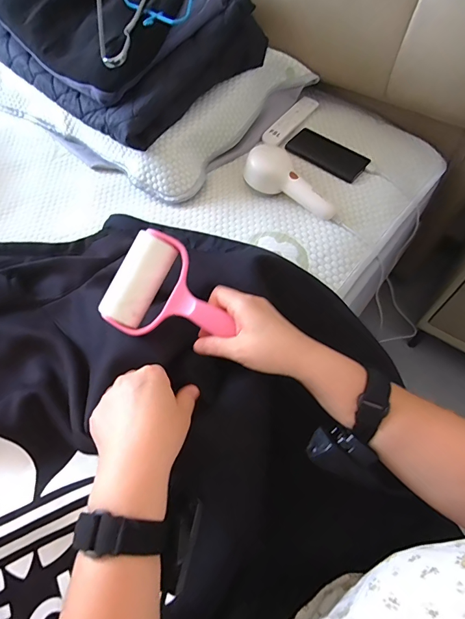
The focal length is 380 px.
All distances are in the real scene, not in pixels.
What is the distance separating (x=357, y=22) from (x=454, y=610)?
2.652ft

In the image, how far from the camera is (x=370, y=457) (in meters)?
0.36

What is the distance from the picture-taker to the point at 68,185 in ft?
2.29

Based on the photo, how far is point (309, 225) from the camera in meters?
0.62

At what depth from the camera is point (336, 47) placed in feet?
2.36

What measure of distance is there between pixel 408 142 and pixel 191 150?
419 millimetres

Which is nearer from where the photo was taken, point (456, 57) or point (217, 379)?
point (217, 379)

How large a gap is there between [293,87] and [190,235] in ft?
1.28

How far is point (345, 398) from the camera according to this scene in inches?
14.16

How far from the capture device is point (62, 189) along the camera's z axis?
0.69 m

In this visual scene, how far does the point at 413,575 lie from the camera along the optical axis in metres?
0.25

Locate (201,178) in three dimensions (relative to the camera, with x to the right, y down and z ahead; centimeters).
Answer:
(-5.6, -23.2, 66.7)

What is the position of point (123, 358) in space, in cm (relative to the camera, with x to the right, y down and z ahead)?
(-12.0, 5.4, 41.3)

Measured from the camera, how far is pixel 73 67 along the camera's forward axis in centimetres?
60.7

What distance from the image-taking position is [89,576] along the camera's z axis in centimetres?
23.9

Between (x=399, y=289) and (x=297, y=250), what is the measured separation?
61.0 centimetres

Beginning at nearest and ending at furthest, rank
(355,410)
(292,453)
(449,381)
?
(355,410)
(292,453)
(449,381)

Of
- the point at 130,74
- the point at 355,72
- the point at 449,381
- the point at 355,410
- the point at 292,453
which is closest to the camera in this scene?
the point at 355,410

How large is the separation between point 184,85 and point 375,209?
379mm

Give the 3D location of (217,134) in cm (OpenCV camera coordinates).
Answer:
(-2.7, -31.0, 66.9)

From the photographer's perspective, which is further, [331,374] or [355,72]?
[355,72]

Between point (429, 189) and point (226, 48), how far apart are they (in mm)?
427

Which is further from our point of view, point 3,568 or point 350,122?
point 350,122
